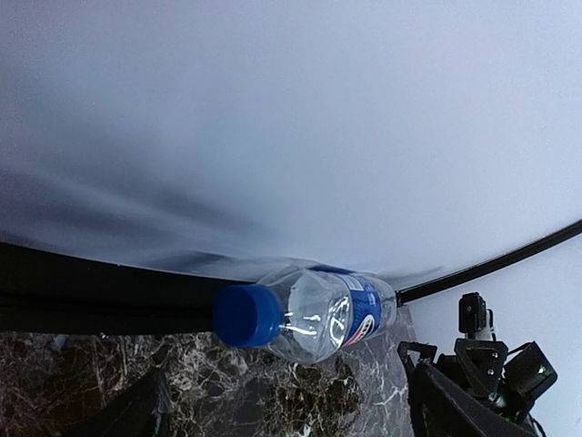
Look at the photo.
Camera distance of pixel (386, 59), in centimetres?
Around 6.1 cm.
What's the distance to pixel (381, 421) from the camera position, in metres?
It's about 0.318 m away.
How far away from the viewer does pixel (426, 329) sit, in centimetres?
73.5 cm or so.
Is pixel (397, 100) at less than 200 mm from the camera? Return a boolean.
True
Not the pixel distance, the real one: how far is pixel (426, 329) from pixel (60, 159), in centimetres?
Roughly 85.5 cm in a straight line.
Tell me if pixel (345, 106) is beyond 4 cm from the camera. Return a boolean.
True
